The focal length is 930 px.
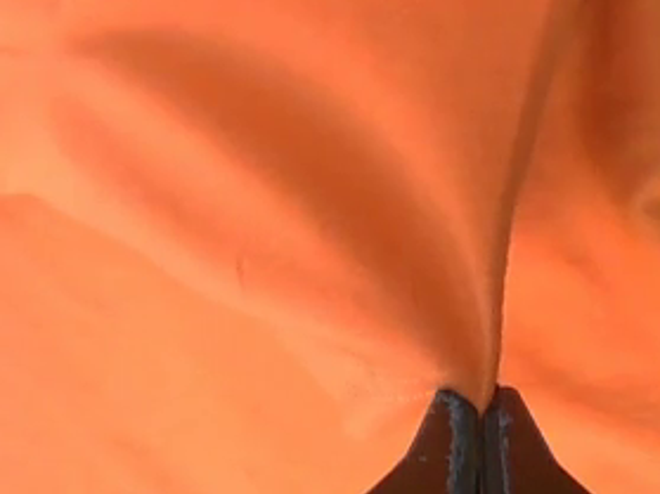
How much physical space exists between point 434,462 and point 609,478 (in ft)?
0.456

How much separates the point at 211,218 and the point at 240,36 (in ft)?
0.137

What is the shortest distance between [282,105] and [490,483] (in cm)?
12.8

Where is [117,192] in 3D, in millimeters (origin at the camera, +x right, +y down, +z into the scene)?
(-50, -13, 236)

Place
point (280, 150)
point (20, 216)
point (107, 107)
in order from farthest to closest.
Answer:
point (20, 216)
point (107, 107)
point (280, 150)

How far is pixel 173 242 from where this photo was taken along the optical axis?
0.227 m

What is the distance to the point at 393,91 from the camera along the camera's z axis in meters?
0.199

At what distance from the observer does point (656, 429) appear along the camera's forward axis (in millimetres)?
216

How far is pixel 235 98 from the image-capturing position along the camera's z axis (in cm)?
21.7

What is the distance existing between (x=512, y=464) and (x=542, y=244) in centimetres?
11.9

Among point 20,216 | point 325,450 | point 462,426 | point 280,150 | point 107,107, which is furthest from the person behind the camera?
point 20,216

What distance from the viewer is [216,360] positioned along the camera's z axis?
306mm

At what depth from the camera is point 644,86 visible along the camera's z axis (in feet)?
0.620

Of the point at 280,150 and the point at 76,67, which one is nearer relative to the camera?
the point at 280,150

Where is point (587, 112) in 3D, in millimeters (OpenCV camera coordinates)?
(56, -29, 197)

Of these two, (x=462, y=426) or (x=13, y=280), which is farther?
(x=13, y=280)

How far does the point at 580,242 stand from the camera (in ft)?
0.687

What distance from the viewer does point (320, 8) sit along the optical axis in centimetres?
20.9

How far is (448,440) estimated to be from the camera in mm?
114

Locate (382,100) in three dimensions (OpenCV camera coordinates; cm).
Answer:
(1.1, -3.1, 20.0)

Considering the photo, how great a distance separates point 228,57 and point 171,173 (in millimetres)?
30

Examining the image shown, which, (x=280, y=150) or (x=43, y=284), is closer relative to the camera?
(x=280, y=150)
